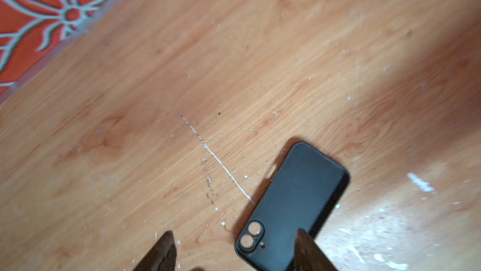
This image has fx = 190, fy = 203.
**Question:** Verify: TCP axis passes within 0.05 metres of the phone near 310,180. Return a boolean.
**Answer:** false

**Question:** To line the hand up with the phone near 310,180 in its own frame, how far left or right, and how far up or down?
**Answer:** 0.097 metres right, then 0.058 metres down

